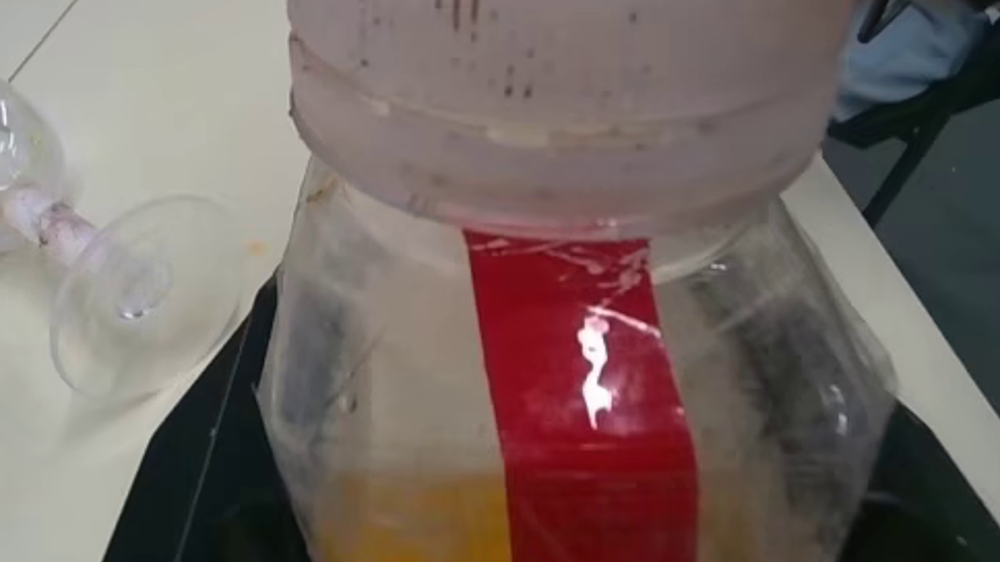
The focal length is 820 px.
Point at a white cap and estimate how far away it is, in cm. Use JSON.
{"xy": [505, 65], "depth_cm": 5.3}
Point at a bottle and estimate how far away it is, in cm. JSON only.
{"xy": [577, 46], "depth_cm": 5.2}
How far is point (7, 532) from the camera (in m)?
0.23
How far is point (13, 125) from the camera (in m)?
0.29
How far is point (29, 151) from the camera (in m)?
0.29
